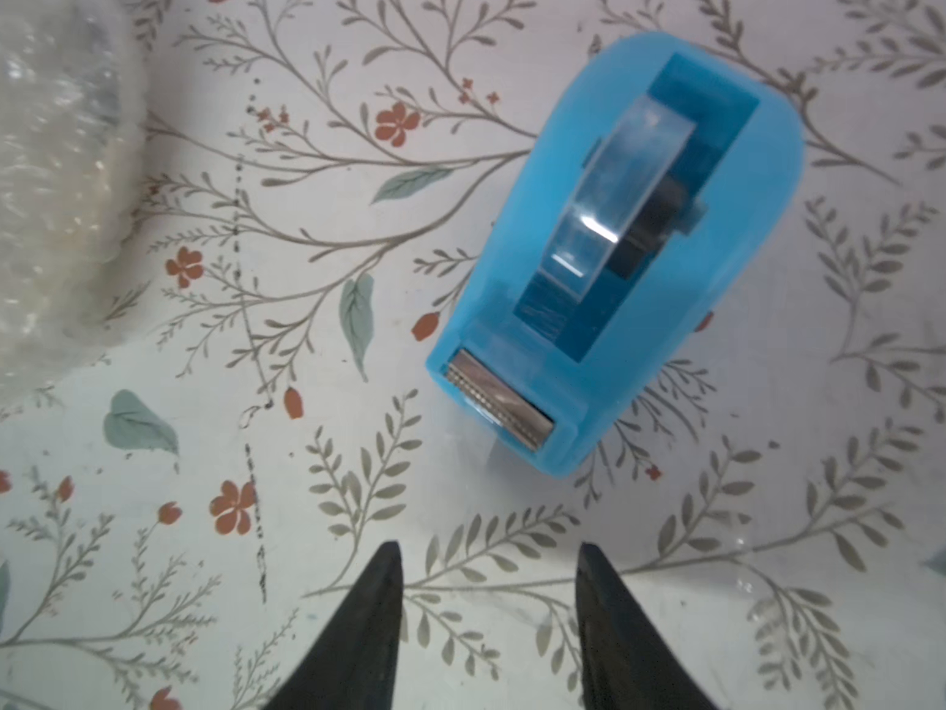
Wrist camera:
> From the camera's perspective on the wrist, up or down to point at the bubble wrap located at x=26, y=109?
up
> From the camera's perspective on the wrist, up or down to point at the blue tape dispenser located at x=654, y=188?
up
> Tell me how much farther the gripper must advance to line up with the blue tape dispenser. I need it in mm.
approx. 18 millimetres
> Is the blue tape dispenser leftward or rightward of the gripper?
right
> Figure out whether the bubble wrap lies left or right of the hand.
left
